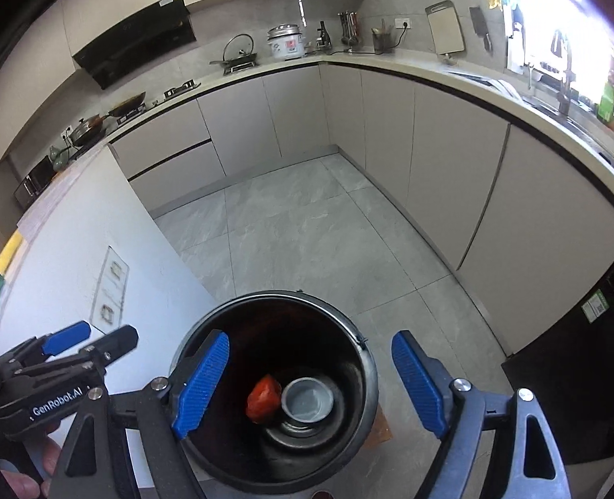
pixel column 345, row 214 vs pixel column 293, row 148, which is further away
pixel column 293, row 148

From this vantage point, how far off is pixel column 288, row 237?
1.33 meters

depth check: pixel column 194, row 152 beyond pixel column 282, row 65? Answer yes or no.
yes

